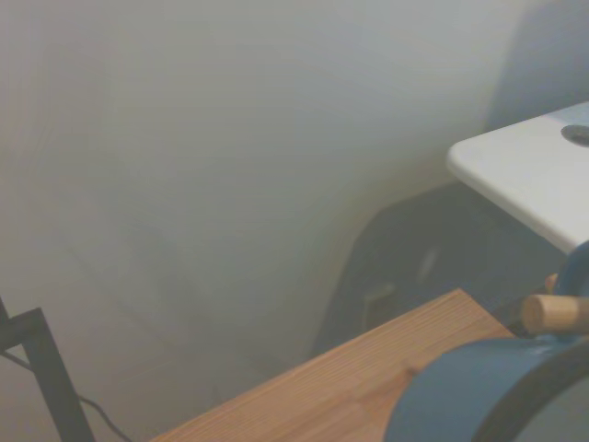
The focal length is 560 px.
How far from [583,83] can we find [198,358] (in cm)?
82.7

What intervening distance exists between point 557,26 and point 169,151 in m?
0.639

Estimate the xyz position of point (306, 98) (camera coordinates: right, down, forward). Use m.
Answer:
(0.017, -0.155, 0.702)

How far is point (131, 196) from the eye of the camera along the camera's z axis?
0.650 meters

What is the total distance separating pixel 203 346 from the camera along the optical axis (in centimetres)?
89.9

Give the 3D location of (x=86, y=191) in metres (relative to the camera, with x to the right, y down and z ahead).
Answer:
(-0.224, -0.035, 0.617)

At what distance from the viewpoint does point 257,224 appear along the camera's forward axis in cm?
79.1

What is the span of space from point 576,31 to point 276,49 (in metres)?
0.564

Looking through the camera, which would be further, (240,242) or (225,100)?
(240,242)

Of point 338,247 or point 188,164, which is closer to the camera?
point 188,164

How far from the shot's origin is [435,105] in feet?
2.761

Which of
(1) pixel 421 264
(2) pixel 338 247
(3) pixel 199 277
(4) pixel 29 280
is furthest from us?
(1) pixel 421 264

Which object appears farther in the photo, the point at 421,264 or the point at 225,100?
the point at 421,264

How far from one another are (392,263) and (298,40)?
1.739 feet

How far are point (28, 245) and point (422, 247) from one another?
703 mm

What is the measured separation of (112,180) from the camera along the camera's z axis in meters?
0.625

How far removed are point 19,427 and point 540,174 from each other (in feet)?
2.581

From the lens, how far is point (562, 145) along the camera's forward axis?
0.823 m

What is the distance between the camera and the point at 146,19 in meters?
0.539

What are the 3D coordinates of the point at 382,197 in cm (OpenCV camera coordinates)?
(14.4, -4.3, 91.0)

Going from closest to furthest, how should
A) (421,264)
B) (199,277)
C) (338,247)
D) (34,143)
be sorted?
(34,143) → (199,277) → (338,247) → (421,264)

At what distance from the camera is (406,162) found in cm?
88.8

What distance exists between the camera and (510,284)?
1407 millimetres
